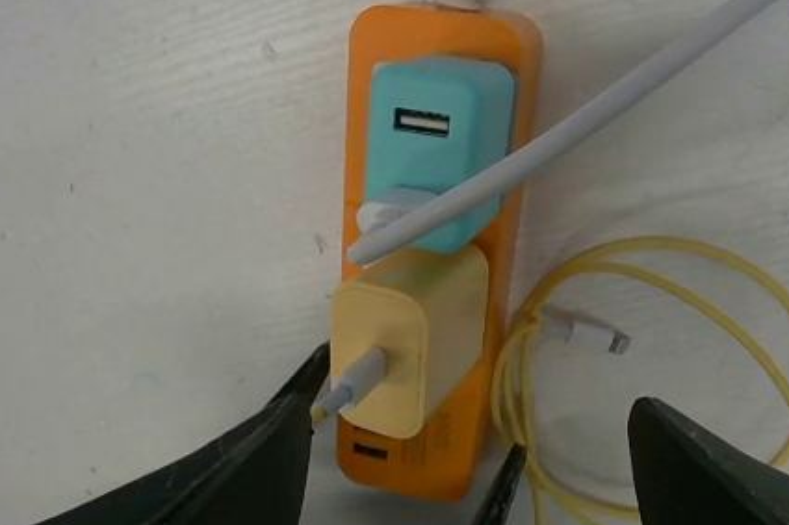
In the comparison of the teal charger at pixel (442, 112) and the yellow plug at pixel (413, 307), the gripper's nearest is the yellow plug.
